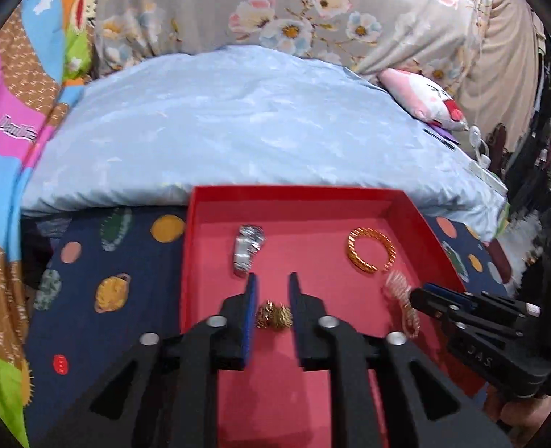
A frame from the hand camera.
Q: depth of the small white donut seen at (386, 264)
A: I can't see the small white donut here.
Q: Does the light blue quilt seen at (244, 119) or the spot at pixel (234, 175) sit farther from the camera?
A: The light blue quilt seen at (244, 119)
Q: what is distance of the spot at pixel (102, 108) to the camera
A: Roughly 304 millimeters
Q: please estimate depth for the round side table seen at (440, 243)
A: I'd need a view that shows the round side table, and this one doesn't.
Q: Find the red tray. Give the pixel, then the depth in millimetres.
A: (410, 218), 230 millimeters
